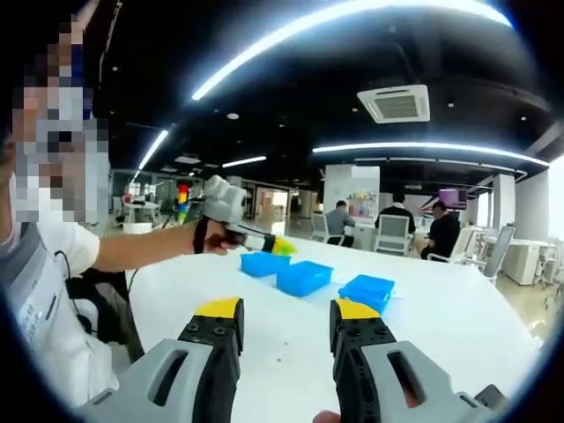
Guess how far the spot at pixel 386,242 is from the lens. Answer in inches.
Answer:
93.4 inches
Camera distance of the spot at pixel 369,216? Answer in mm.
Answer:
3769 millimeters
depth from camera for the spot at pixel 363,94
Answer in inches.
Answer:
72.2 inches
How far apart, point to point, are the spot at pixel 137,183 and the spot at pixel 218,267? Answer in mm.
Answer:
5947 millimeters
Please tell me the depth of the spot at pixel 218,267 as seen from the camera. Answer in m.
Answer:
0.661 meters
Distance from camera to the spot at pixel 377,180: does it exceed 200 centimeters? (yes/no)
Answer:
yes
